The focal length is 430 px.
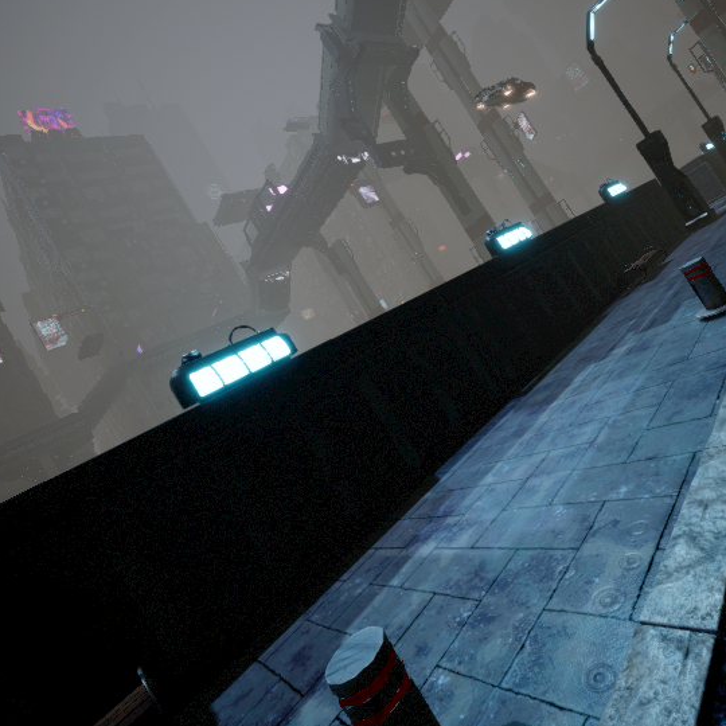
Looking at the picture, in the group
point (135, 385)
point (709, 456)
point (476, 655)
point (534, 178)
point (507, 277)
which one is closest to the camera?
point (476, 655)

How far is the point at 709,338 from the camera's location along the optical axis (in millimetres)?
3884

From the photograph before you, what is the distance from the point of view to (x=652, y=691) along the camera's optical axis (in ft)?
4.55

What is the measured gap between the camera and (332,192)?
34861mm

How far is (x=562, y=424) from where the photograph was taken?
4093 millimetres

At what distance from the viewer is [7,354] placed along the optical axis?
159 ft

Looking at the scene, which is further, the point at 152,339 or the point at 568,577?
the point at 152,339

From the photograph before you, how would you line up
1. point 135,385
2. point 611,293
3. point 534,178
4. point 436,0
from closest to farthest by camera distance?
1. point 611,293
2. point 534,178
3. point 436,0
4. point 135,385

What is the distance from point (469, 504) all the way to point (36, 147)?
74.3 metres

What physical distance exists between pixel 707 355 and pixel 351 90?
2974 cm

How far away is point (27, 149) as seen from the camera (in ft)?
179

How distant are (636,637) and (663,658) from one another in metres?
0.13

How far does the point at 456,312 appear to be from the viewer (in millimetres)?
6232

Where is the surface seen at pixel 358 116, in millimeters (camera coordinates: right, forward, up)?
(-244, 27721, 16251)

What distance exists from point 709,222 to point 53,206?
6554cm

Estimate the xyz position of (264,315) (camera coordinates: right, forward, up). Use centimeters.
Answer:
(-1163, 5178, 581)

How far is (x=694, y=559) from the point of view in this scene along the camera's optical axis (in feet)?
5.70

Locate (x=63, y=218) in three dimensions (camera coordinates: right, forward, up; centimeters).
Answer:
(-3654, 5407, 1788)

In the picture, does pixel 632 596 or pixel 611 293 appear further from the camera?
pixel 611 293

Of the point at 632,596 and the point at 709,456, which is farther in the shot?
the point at 709,456

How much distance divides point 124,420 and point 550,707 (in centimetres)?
6326

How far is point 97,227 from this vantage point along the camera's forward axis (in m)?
57.2

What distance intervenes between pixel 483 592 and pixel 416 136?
33948 millimetres
